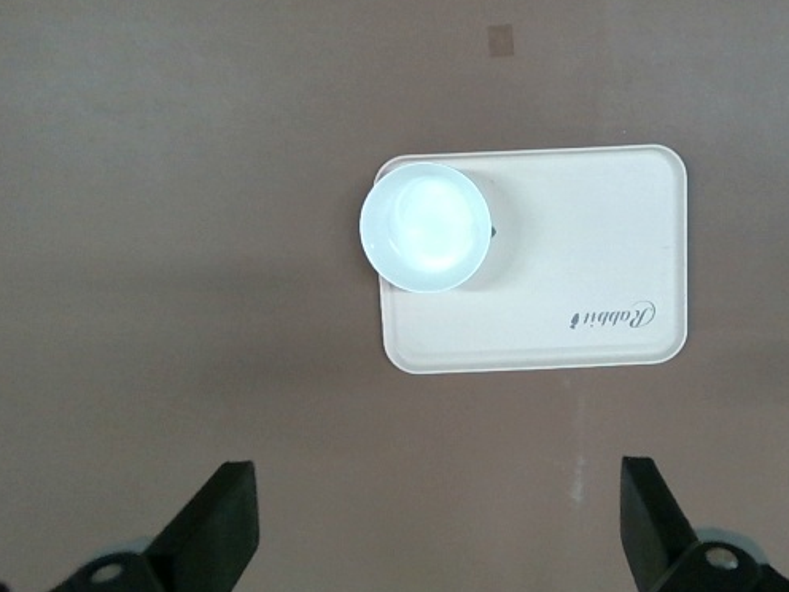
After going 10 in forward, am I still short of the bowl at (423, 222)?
Yes.

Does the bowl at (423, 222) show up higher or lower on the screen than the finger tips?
In the picture, the bowl at (423, 222) appears higher than the finger tips.

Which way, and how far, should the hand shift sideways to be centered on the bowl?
My estimate is 1.8 in to the left.

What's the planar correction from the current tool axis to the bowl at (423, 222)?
You'd move 1.8 in to the left and 1.6 in up.

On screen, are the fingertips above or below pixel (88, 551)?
In the frame, the fingertips are above pixel (88, 551).

